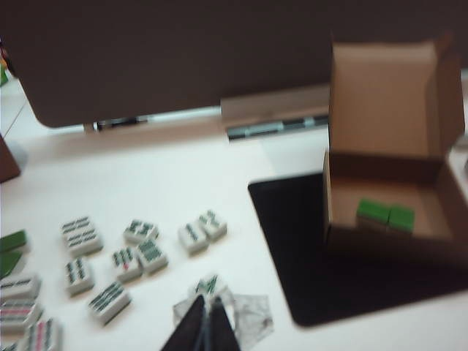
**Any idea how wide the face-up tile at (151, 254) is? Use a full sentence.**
For the face-up tile at (151, 254), the width is 33 mm.

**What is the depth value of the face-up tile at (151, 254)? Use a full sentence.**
In this image, the depth of the face-up tile at (151, 254) is roughly 481 mm.

